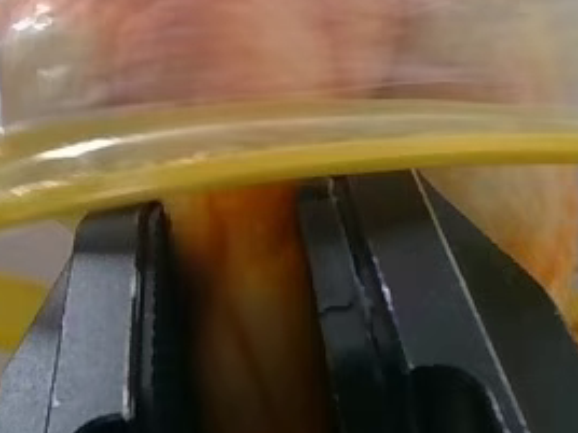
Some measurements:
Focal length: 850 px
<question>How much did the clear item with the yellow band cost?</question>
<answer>I can't tell its price from the photo.</answer>
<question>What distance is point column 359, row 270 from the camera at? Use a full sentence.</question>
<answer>Measured from the camera, point column 359, row 270 is 74 mm away.</answer>
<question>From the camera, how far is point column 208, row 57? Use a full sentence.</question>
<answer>Point column 208, row 57 lies at roughly 86 mm from the camera.</answer>
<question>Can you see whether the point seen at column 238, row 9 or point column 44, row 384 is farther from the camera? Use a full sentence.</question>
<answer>Comparing the point seen at column 238, row 9 with point column 44, row 384, the object at greater depth is the point seen at column 238, row 9.</answer>
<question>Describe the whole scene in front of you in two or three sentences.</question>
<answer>My two dark gripper fingers reach up from the bottom of the view, with a blurry orange-brown surface visible between them. A shiny, see-through item with a yellow band crosses the view above the fingertips, and pinkish-orange material shows through it. More yellow is visible at the left edge.</answer>
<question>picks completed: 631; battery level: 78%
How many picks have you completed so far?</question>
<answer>631 picks</answer>
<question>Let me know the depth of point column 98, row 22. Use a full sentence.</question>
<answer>The depth of point column 98, row 22 is 92 mm.</answer>
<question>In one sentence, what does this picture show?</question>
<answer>It is a blurry close-up of my dark gripper fingers at a clear, yellow-banded item, with pinkish and orange material behind it.</answer>
